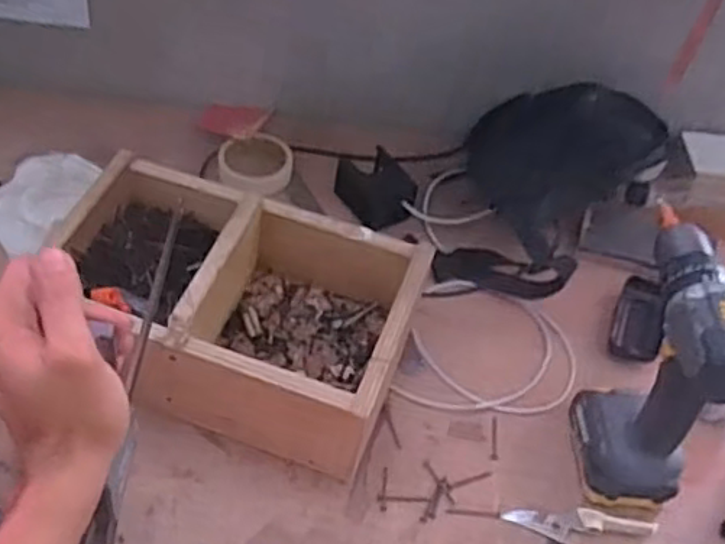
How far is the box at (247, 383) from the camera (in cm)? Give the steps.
Endpoints: (51, 243), (400, 360)
Real size ≈ 36.2 cm
Size in the image = √((400 - 51)² + (360 - 243)²) = 368 px
Focal length ≈ 810 px
Distance from the camera = focal length · real size / size in the image = 810 · 36.2 / 368 = 79.7 cm
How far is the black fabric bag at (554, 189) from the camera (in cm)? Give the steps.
Endpoints: (668, 126), (527, 273)
Real size ≈ 23.0 cm
Size in the image = √((668 - 527)² + (273 - 126)²) = 204 px
Distance from the camera = focal length · real size / size in the image = 810 · 23.0 / 204 = 91.3 cm
